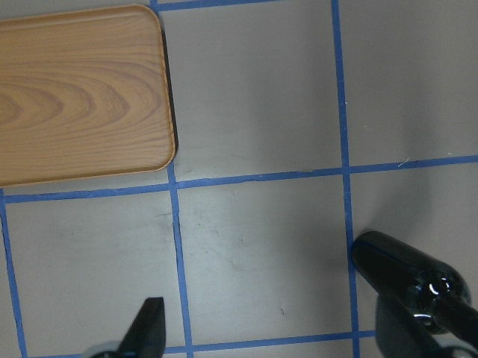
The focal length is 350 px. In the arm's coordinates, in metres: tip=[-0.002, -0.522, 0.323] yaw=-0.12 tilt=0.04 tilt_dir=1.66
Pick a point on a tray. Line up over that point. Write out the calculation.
Tray: pixel (85, 107)
Going straight down, the gripper lands at: (252, 205)
Offset right in the picture: about -0.226 m
Offset up in the picture: about 0.138 m
Picture right, in the arm's axes = (cos(yaw), sin(yaw)) = (cos(-0.12), sin(-0.12)) = (0.993, -0.120)
Picture up, in the arm's axes = (-sin(yaw), cos(yaw)) = (0.120, 0.993)
Move = offset right * picture right + offset up * picture up = -0.226 * (0.993, -0.120) + 0.138 * (0.120, 0.993) = (-0.208, 0.164) m
New position = tip + move = (-0.002, -0.522) + (-0.208, 0.164) = (-0.210, -0.358) m
Length of the move = sqrt((-0.208)^2 + 0.164^2) = 0.265 m
Already lined up (within 0.02 m)? 0.265 >= 0.02, so no
